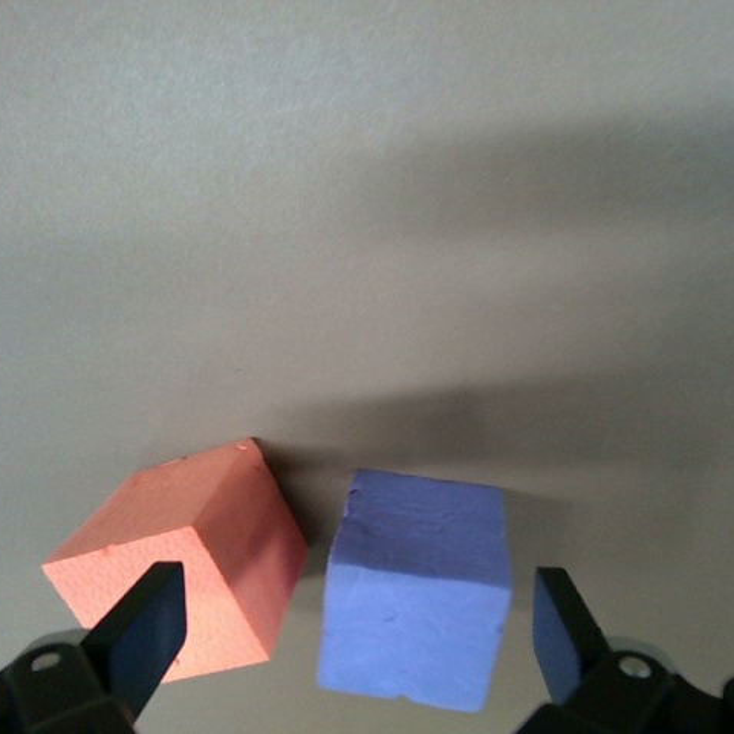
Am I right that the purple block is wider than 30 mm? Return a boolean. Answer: True
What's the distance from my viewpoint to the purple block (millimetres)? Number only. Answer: 192
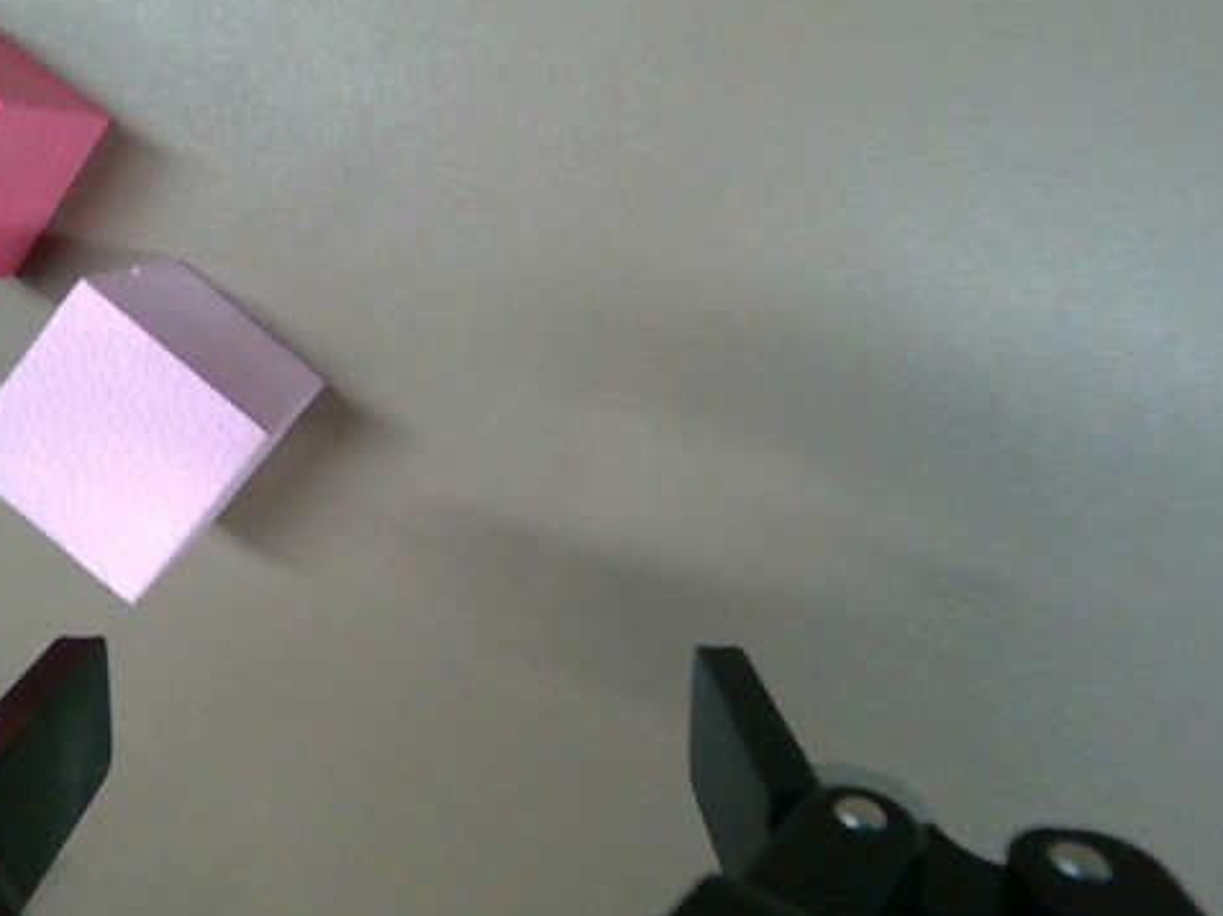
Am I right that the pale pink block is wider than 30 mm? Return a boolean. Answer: True
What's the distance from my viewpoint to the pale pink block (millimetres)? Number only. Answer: 248
